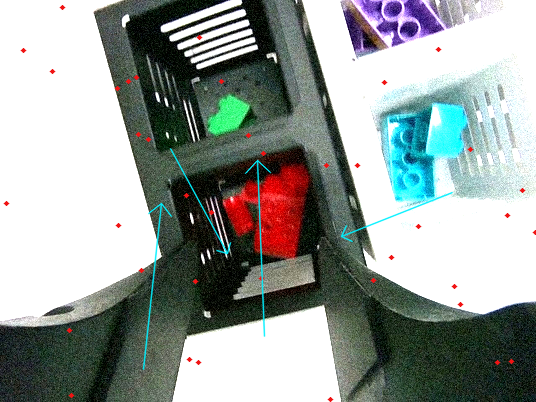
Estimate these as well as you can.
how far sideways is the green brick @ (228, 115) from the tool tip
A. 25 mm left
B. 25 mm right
A
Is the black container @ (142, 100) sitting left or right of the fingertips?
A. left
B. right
A
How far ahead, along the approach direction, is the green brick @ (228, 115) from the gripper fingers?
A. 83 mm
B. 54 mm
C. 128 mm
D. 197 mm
C
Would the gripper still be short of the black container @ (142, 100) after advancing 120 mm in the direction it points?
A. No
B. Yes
A
